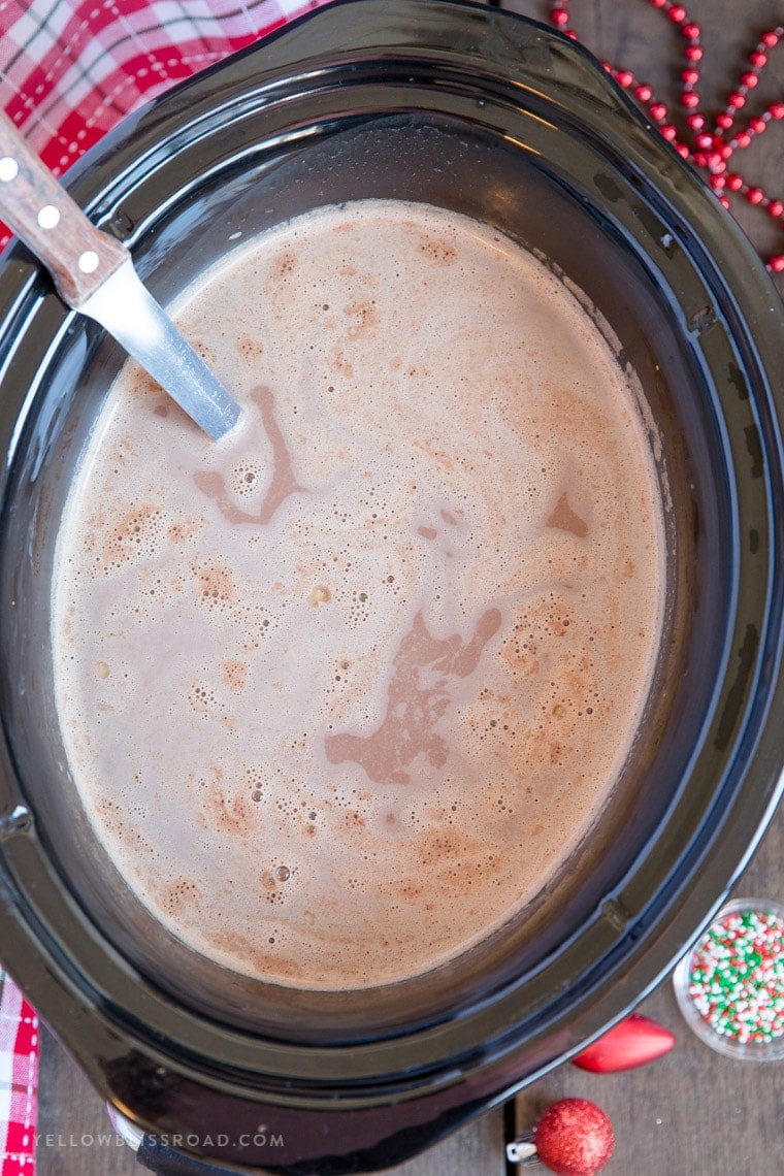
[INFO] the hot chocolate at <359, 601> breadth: 20.0 cm
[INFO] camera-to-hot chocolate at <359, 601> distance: 53.4 cm
